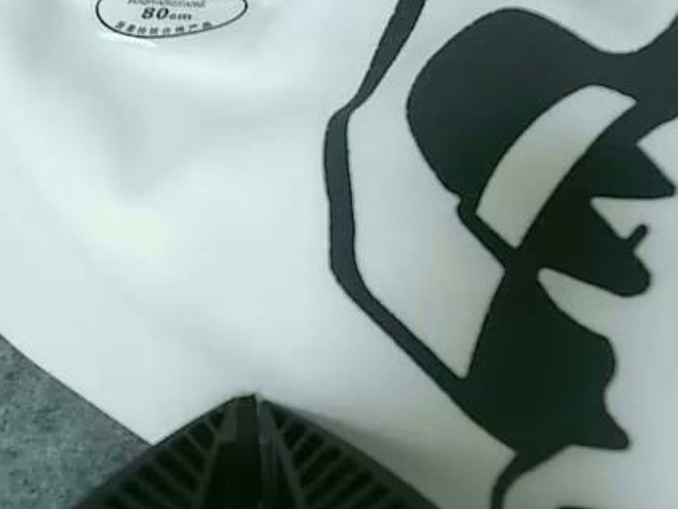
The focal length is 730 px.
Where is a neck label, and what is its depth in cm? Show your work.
Location: (170, 8)
Edges: (96, 10), (244, 10)
Apparent size = 244 − 96 = 148 px
Real size ≈ 3.2 cm
Depth = focal length × real size / apparent size = 730 × 3.2 / 148 = 15.8 cm
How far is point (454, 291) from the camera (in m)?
0.129
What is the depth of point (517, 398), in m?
0.124
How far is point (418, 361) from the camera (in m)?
0.129
